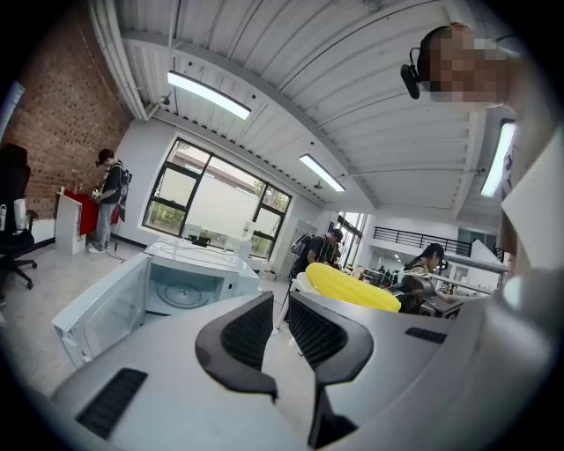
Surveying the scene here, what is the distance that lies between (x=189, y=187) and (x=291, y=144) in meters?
2.536

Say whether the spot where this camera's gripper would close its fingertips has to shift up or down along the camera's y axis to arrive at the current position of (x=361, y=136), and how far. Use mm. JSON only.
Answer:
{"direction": "up", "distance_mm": 1366}

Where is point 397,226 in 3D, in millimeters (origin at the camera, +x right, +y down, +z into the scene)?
(6806, -50, 6291)

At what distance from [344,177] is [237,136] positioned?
251.0cm

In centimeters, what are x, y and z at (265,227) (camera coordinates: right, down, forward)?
(-47.0, 0.2, 410.7)

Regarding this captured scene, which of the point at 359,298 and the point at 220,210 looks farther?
the point at 220,210

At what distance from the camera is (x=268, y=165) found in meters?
3.343

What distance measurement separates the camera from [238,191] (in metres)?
3.469

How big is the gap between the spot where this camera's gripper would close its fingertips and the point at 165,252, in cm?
52.3

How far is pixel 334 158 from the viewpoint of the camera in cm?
197.9

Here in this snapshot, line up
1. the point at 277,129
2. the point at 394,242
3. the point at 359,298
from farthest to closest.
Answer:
the point at 394,242 → the point at 277,129 → the point at 359,298

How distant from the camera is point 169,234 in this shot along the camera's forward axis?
2.695 metres

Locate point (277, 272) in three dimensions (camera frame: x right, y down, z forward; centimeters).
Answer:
(-10.6, 131.0, 375.2)

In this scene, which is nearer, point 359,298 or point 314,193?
point 359,298

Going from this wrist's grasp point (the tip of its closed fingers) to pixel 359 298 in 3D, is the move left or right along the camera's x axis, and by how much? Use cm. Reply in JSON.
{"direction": "right", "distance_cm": 9.3}

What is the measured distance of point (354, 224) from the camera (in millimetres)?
6403

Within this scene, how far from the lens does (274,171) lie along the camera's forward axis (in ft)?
11.362

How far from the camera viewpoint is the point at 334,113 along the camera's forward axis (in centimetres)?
134.2

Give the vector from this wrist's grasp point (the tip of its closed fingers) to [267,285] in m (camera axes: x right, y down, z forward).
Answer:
(-0.334, 1.371, 2.980)

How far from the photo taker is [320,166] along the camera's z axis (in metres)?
2.102

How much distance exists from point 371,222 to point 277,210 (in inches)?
240.97

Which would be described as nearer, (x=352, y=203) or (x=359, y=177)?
(x=359, y=177)

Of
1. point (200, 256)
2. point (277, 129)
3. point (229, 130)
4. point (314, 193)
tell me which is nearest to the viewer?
point (200, 256)

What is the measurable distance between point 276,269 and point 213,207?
2.459m

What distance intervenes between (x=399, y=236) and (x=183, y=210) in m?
9.919

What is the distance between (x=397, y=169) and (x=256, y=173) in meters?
3.219

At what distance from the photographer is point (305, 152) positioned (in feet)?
7.916
